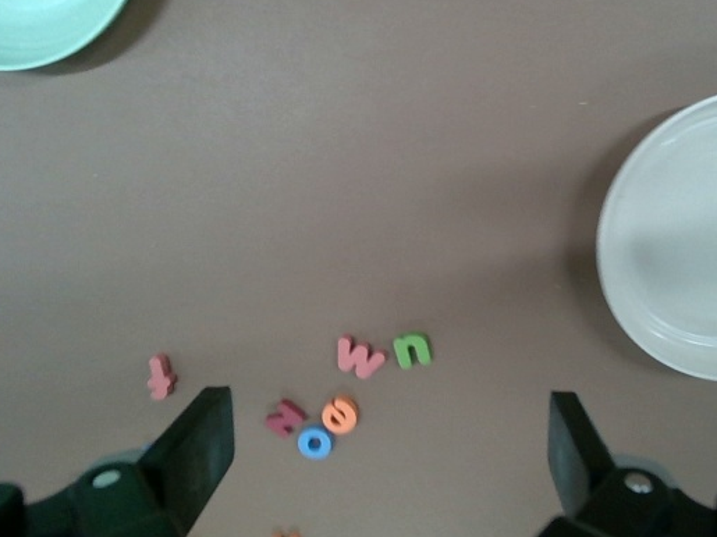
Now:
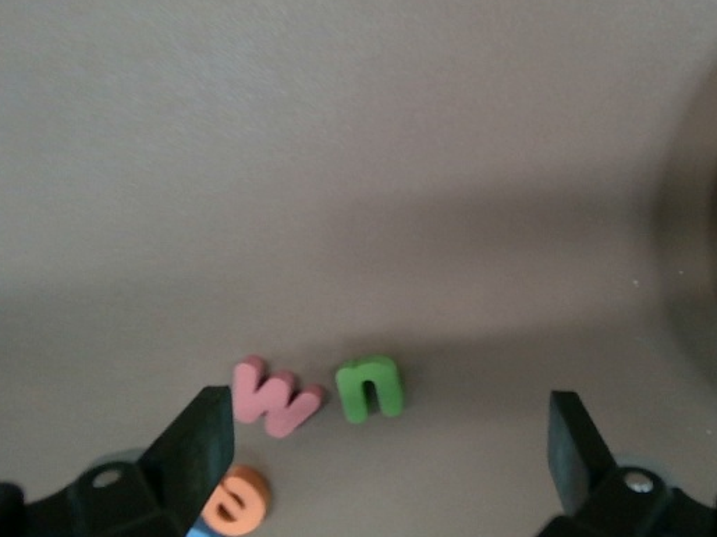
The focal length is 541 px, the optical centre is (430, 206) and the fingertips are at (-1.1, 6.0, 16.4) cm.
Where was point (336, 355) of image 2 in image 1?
[392, 331]
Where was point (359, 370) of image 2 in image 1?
[406, 340]
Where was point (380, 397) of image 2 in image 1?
[418, 354]
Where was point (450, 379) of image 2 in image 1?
[455, 343]
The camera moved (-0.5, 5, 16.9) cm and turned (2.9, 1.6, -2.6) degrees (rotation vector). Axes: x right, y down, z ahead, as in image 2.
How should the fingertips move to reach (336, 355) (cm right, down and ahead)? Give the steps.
Match in image 1: (392, 331)
Lens distortion: small
With the camera's turn undone = (392, 331) rotated by (-2.9, -1.6, 2.6) degrees = (370, 358)
Parallax in x = 370 - 336 = 34 px
Pixels from centre = 370 - 430 = -60 px
Depth = (focal length · move right - pixels from centre · move ahead) / parallax = (541 · (-0.5) - (-60) · 16.9) / 34 = (-270.5 - (-1014)) / 34 = 743.5 / 34 = 21.9 cm
Right of the camera = (x - centre x) · depth / focal length = (336 - 430) · 21.9 / 541 = -3.8 cm
Down from the camera = (y - centre y) · depth / focal length = (355 - 206) · 21.9 / 541 = 6.0 cm
Offset = (right, down, depth) - fingertips = (-3.8, 6.0, 21.9) - (-1.1, 6.0, 16.4) = (-2.7, 0.0, 5.5) cm
Would the fingertips close on that exact spot? no
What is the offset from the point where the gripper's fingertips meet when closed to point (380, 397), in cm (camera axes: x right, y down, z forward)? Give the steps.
Match in image 1: (418, 354)
Lens distortion: small
With the camera's turn undone = (418, 354) rotated by (-2.9, -1.6, 2.6) degrees = (395, 383)
Parallax in x = 395 - 380 = 15 px
Pixels from centre = 395 - 430 = -35 px
Depth = (focal length · move right - pixels from centre · move ahead) / parallax = (541 · (-0.5) - (-35) · 16.9) / 15 = (-270.5 - (-591.5)) / 15 = 321 / 15 = 21.4 cm
Right of the camera = (x - centre x) · depth / focal length = (380 - 430) · 21.4 / 541 = -2.0 cm
Down from the camera = (y - centre y) · depth / focal length = (397 - 206) · 21.4 / 541 = 7.6 cm
Offset = (right, down, depth) - fingertips = (-2.0, 7.6, 21.4) - (-1.1, 6.0, 16.4) = (-0.9, 1.6, 5.0) cm
Would the fingertips close on that exact spot? no
